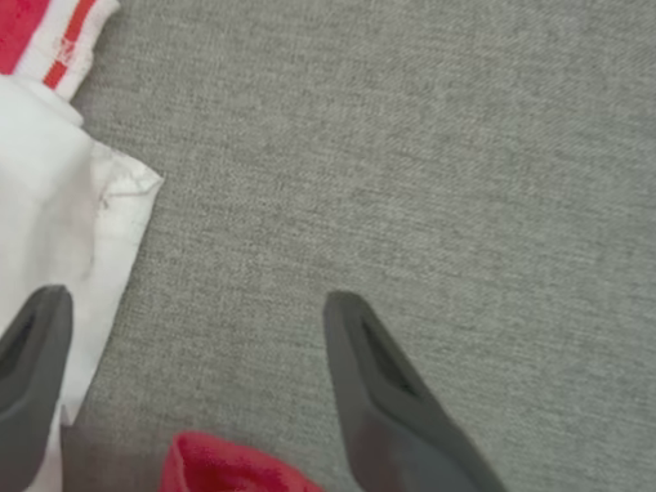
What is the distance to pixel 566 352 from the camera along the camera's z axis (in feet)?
0.51

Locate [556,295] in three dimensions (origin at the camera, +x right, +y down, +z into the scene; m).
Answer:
(0.049, 0.011, 0.157)

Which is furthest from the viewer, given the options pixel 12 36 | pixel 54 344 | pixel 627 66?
pixel 627 66

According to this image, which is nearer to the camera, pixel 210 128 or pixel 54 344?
pixel 54 344

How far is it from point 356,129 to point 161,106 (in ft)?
0.15

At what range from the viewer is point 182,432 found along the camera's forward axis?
0.460 feet

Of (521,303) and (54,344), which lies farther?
(521,303)

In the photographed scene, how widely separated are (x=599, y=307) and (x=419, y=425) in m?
0.09

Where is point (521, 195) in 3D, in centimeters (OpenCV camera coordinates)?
(4.3, -1.2, 15.8)

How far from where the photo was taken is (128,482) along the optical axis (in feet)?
0.47

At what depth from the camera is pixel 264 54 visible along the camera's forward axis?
155 millimetres

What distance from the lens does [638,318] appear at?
6.23 inches

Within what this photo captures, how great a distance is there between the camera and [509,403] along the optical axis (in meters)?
0.15

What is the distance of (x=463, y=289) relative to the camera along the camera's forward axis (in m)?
0.15

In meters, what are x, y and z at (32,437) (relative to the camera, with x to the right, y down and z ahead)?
(-0.039, 0.026, 0.079)

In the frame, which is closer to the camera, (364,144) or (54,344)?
(54,344)

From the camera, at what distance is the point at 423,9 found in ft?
0.53

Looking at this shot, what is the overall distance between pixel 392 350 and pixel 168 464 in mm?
72

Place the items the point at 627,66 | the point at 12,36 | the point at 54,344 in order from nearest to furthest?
the point at 54,344
the point at 12,36
the point at 627,66

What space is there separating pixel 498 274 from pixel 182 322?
0.07 meters

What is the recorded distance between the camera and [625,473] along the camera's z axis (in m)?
0.15

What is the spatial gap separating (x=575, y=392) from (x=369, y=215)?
59 millimetres
